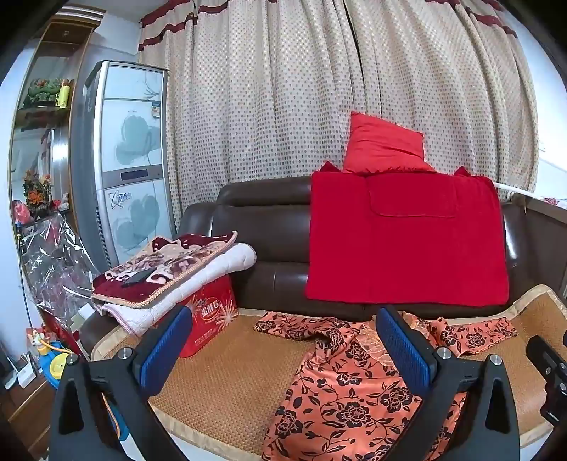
**farther from camera: pixel (413, 151) or pixel (132, 309)?**
Pixel (413, 151).

**Tell me the distance between the camera and pixel (275, 127).**
101.0 cm.

**Compute the depth of pixel (284, 162) in camera coordinates.**
106.9 cm.

**Pixel (413, 151) is how far from pixel (275, 127)?**
70.6 cm.

**Along the viewing direction, how far away is pixel (326, 275)?**
76.6 cm.

